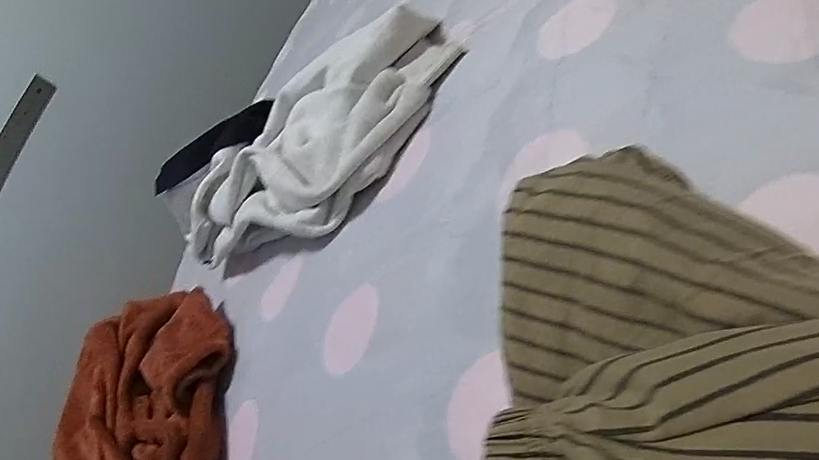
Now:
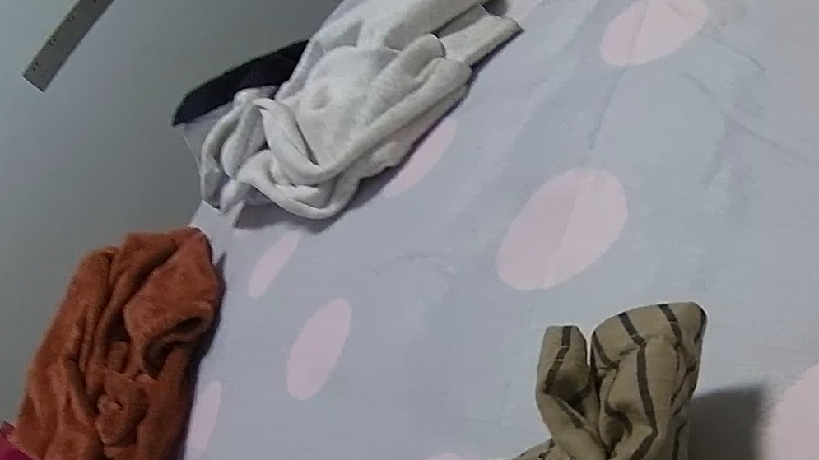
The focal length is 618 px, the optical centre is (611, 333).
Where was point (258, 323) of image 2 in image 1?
[280, 338]
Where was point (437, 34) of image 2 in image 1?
[394, 67]
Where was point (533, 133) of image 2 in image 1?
[501, 121]
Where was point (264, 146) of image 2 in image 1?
[258, 187]
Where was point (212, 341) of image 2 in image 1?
[233, 372]
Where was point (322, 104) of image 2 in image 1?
[305, 141]
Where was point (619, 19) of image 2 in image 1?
[547, 25]
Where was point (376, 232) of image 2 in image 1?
[381, 228]
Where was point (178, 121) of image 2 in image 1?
[160, 190]
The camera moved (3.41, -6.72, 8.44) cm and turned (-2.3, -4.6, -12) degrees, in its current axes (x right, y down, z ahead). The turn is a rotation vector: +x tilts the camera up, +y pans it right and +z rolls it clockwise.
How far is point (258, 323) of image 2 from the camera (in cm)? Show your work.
Match in image 1: (280, 338)
Lens distortion: too large to triangulate
Depth: about 44.4 cm
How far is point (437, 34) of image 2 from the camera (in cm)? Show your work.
Match in image 1: (394, 67)
Lens distortion: too large to triangulate
Depth: about 44.4 cm
